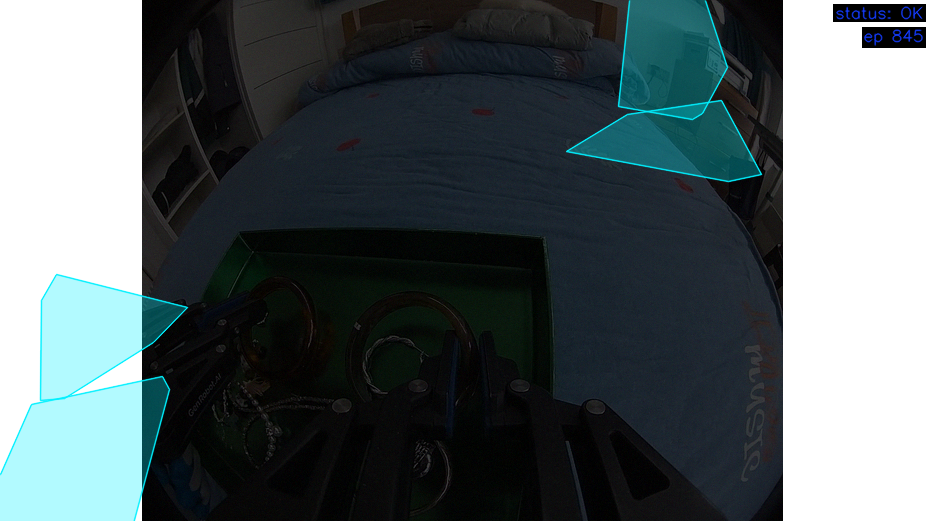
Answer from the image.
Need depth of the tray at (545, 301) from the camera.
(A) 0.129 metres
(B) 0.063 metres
(A)
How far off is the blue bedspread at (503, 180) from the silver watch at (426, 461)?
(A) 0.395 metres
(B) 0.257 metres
(B)
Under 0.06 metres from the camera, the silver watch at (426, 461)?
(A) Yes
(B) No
(B)
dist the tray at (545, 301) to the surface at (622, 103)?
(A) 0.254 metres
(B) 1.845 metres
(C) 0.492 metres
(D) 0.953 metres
(D)
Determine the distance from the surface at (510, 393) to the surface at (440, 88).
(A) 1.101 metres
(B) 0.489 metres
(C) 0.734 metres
(C)
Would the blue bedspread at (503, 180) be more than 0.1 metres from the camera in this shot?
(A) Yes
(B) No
(A)
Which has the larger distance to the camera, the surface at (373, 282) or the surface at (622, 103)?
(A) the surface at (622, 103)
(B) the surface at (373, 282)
(A)
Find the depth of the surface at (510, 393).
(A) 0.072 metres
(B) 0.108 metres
(A)
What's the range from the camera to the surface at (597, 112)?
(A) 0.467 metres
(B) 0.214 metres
(A)
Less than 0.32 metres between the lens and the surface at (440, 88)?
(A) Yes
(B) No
(B)
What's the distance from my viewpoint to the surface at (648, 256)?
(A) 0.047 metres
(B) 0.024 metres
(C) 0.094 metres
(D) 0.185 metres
(D)
